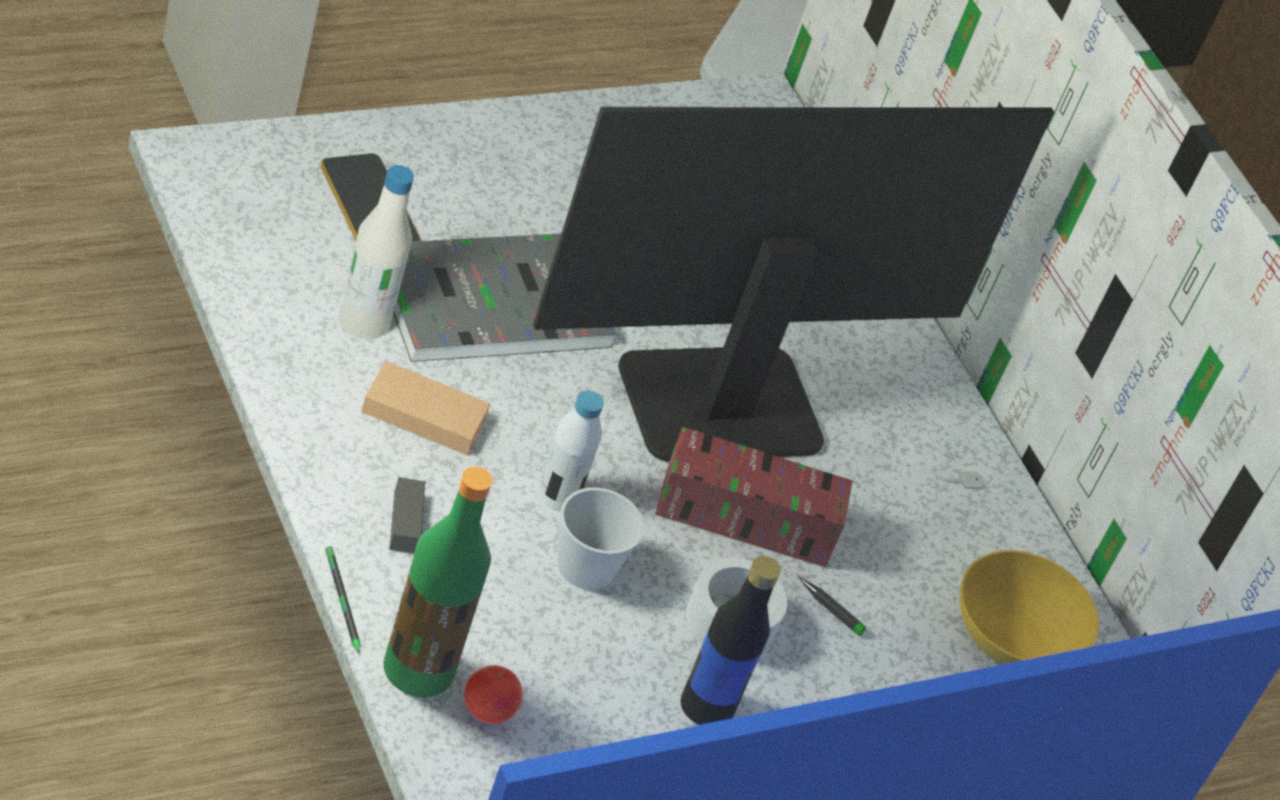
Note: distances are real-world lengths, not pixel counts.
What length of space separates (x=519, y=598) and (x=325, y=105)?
5.530 feet

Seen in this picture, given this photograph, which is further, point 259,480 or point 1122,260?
point 259,480

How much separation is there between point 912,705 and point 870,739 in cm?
5.6

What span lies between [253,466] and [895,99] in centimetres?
107.3

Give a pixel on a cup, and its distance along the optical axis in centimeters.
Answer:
(596, 536), 312.2 centimeters

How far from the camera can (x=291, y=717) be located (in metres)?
3.72

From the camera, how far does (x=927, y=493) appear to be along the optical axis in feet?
10.88

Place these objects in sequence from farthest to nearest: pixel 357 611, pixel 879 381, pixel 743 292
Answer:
1. pixel 879 381
2. pixel 743 292
3. pixel 357 611

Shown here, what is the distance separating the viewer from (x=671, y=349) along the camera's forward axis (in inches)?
132.37

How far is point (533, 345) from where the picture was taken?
130.21 inches

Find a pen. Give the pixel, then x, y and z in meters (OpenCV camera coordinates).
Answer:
(343, 597), at (-0.310, 0.207, 2.988)

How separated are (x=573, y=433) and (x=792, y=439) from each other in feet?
1.12

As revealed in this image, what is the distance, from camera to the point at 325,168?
3.43m

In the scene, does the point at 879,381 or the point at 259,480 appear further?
the point at 259,480

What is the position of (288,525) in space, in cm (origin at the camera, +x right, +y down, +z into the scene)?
(-37.7, 13.5, 306.7)

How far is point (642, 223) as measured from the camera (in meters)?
3.06

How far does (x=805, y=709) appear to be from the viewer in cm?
271.2

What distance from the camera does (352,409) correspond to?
10.454 feet

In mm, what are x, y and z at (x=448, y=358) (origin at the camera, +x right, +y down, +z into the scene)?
(-220, -48, 3275)
